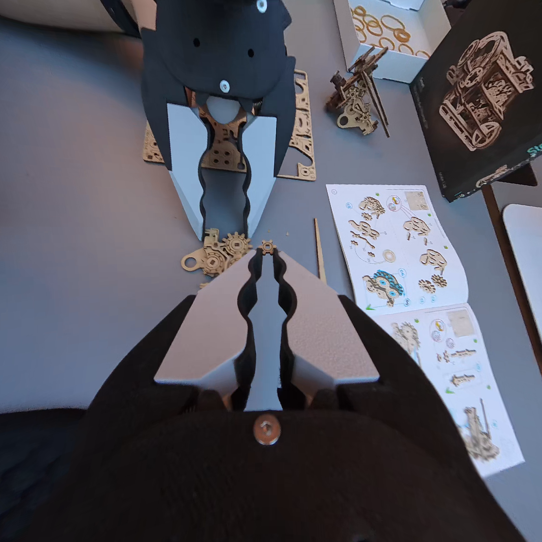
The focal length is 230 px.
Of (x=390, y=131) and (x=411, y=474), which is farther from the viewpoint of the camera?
(x=390, y=131)

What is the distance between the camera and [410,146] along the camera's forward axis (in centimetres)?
30.8

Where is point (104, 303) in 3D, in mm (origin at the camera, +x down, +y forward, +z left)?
(27, 184, 135)

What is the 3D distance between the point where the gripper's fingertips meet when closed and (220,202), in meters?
0.11

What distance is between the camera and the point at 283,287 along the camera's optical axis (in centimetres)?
10.6

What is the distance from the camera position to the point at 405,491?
0.136 feet

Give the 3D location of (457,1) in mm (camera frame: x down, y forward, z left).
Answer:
(-484, 408, -334)

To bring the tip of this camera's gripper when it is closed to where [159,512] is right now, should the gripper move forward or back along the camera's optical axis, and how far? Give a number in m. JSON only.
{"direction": "back", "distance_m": 0.114}

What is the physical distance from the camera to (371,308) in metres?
0.23

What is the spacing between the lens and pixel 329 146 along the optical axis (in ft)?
0.91

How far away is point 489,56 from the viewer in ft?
0.78

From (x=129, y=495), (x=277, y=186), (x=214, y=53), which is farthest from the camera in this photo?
(x=277, y=186)

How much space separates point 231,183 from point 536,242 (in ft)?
1.32

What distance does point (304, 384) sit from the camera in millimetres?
72

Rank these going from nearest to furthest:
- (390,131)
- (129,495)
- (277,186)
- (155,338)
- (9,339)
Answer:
1. (129,495)
2. (155,338)
3. (9,339)
4. (277,186)
5. (390,131)

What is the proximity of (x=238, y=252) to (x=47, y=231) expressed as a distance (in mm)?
158

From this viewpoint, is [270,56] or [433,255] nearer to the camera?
[270,56]

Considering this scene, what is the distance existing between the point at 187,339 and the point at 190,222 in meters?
0.14

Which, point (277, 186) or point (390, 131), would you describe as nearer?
point (277, 186)

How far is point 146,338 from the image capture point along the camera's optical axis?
0.252 ft

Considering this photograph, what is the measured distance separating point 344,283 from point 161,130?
200 millimetres

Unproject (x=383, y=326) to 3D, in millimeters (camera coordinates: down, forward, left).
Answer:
(55, 227, -113)

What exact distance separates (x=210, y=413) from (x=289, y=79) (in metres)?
0.19

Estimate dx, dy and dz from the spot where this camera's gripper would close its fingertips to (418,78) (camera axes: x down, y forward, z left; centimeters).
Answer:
(-26.2, 17.1, -21.2)

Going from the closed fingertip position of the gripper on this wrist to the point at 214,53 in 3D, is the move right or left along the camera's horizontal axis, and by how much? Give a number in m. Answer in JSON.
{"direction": "left", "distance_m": 0.031}

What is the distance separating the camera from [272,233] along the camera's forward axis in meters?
0.23

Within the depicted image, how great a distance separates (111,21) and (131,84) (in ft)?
0.15
